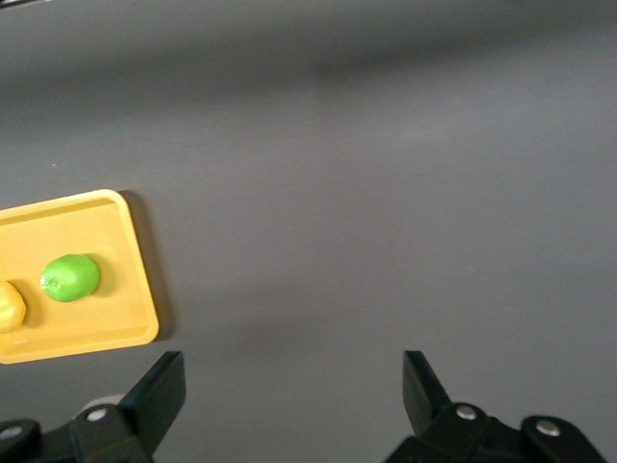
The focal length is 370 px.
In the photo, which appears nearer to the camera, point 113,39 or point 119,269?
point 113,39

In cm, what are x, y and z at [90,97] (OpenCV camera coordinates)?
(-35.1, -21.5, 58.7)

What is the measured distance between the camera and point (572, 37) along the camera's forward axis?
512 millimetres

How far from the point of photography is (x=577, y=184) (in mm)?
544

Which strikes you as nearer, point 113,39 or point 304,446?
point 113,39

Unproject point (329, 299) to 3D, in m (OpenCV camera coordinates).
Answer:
(0.030, 0.108, 0.609)

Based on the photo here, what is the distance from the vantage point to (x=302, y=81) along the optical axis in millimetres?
554

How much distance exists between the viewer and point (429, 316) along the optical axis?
600mm

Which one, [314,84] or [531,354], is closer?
[314,84]

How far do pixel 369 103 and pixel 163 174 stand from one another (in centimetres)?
34.1

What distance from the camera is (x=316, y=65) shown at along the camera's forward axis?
0.548 metres

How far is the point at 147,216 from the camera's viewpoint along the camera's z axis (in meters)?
0.613

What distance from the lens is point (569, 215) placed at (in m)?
0.553

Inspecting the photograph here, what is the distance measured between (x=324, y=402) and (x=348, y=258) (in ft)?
0.853

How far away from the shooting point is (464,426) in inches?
3.88

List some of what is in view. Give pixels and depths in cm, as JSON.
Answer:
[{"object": "tray", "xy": [116, 333], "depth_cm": 65.0}, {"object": "apple", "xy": [70, 277], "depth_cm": 57.5}, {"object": "potato", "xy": [11, 306], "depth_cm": 61.7}]

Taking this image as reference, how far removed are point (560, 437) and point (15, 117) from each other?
785 mm

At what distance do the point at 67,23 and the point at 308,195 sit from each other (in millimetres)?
456
